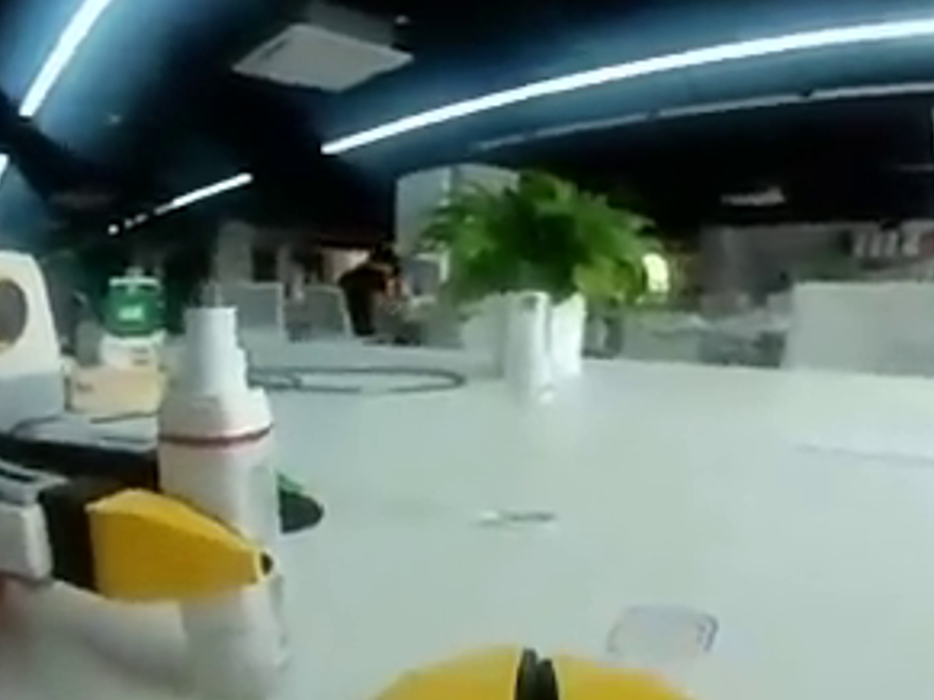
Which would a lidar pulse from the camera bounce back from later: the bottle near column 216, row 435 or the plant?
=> The plant
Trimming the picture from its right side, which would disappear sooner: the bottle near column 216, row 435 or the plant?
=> The plant
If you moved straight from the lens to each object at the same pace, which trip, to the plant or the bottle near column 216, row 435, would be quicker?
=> The bottle
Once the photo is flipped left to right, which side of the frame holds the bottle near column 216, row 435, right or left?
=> Right
